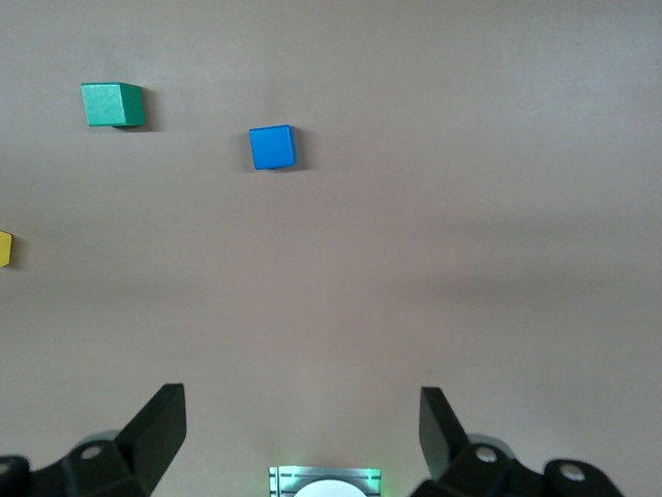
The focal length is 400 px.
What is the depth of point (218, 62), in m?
0.509
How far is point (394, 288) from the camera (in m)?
0.594
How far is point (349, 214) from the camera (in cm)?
56.4
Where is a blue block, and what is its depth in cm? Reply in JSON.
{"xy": [274, 147], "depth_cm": 49.6}
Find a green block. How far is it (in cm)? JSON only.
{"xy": [113, 106], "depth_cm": 47.9}
